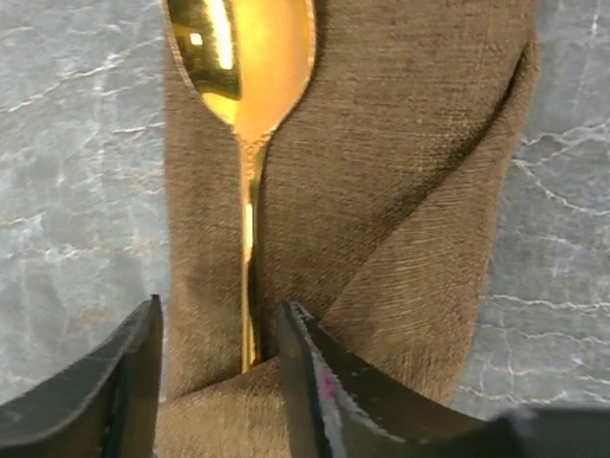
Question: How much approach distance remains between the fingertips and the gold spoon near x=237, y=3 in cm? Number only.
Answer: 4.0

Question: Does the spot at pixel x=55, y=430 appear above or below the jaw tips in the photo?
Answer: below

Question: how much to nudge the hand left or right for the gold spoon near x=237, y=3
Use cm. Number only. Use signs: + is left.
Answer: -0.5

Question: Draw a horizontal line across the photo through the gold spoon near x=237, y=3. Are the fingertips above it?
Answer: no

